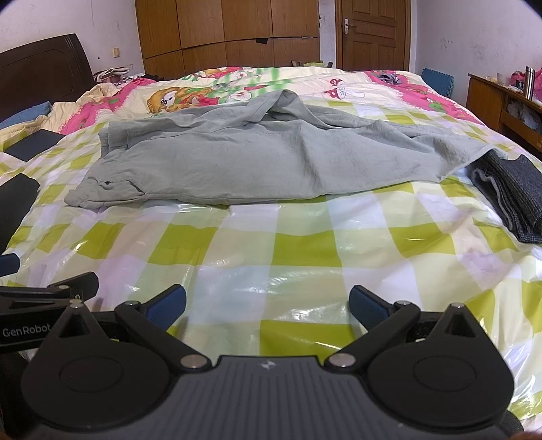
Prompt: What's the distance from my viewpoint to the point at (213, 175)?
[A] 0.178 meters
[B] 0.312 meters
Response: [B]

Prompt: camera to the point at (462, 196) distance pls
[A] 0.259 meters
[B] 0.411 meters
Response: [A]

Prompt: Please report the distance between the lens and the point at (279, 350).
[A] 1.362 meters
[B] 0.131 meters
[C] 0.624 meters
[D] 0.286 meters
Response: [B]

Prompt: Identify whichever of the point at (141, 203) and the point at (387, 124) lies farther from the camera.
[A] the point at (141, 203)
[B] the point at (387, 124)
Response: [B]

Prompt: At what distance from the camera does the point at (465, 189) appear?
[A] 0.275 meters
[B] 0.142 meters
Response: [A]

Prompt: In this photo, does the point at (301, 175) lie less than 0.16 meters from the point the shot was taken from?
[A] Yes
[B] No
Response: [B]

